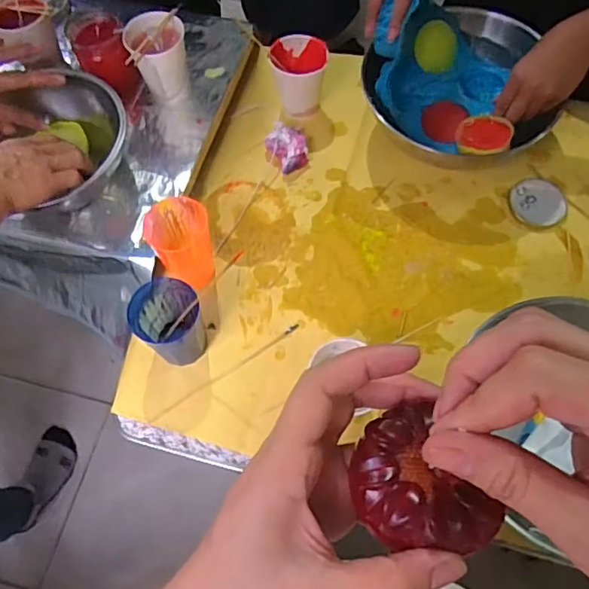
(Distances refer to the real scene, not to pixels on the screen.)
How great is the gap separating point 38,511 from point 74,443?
15.3cm

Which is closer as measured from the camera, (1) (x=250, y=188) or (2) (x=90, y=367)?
(1) (x=250, y=188)

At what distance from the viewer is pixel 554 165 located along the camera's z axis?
719 mm

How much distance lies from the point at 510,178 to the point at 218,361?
1.426 feet

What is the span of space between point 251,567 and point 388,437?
0.243 feet

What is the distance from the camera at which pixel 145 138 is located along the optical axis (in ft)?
2.302

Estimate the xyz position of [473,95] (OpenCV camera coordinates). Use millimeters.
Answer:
(227, -253, 707)

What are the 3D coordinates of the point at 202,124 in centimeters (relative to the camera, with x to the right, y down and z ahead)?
(-11.6, -21.5, 70.7)

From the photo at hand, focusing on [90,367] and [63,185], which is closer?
[63,185]

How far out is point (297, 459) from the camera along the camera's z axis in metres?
0.222

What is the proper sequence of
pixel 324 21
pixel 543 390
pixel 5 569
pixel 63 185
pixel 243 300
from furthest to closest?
pixel 324 21 > pixel 5 569 > pixel 243 300 > pixel 63 185 > pixel 543 390

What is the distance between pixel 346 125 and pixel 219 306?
12.01 inches

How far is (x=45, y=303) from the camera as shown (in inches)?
28.96

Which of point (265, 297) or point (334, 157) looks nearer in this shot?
point (265, 297)

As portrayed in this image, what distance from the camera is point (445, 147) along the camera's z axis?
0.667 m

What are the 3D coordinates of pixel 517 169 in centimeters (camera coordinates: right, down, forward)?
(28.7, -16.1, 71.9)

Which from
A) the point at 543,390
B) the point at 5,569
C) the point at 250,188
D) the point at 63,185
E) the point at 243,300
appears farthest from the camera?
the point at 5,569

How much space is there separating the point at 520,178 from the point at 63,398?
1.051 meters

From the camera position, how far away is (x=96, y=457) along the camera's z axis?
1.247 metres

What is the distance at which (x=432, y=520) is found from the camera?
0.215 meters

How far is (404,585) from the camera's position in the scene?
206 mm

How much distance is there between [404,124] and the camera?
2.239 ft

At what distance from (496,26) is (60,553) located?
1246 mm
